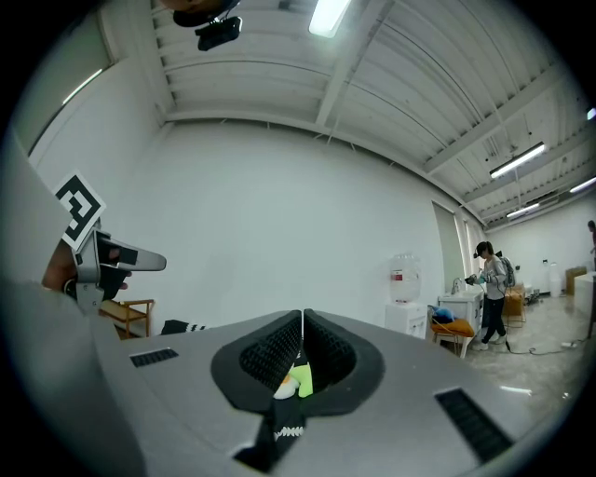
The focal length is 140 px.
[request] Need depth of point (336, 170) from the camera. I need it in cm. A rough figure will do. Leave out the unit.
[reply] 149
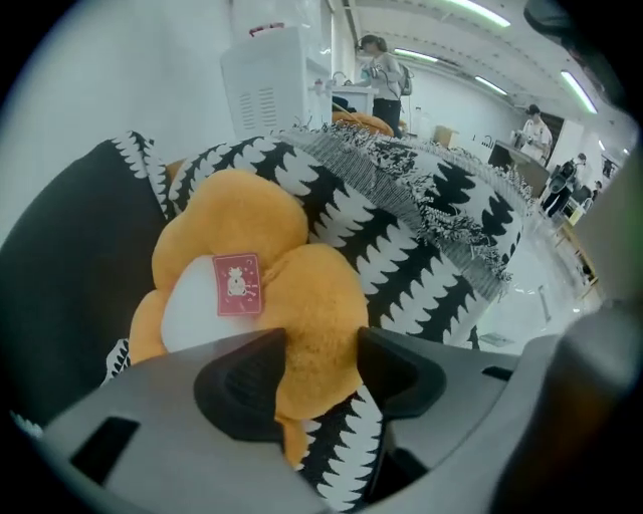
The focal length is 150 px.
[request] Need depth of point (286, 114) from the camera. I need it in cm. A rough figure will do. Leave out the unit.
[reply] 35
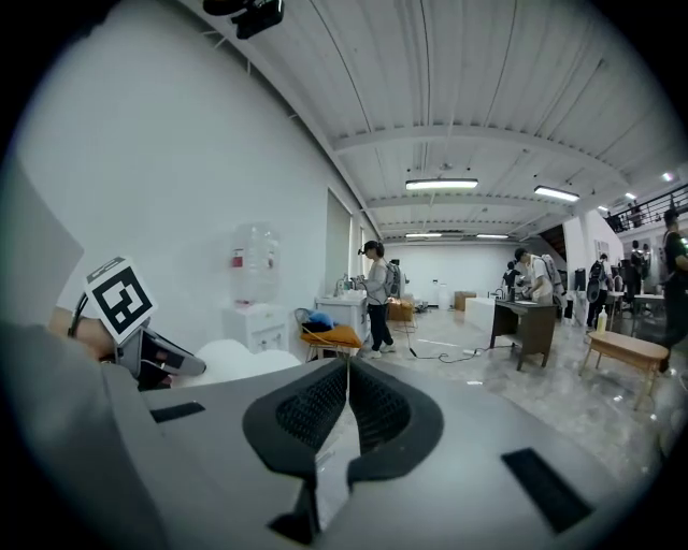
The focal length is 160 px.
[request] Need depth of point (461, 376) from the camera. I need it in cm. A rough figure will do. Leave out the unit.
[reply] 145
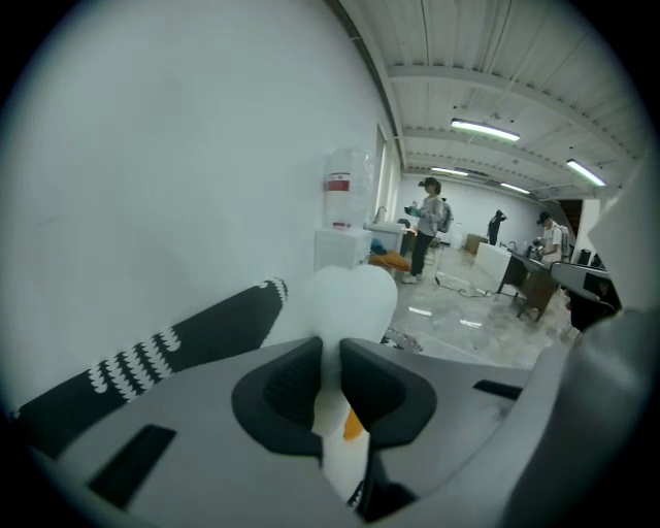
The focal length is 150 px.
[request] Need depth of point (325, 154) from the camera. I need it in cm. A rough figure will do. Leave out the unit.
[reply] 89
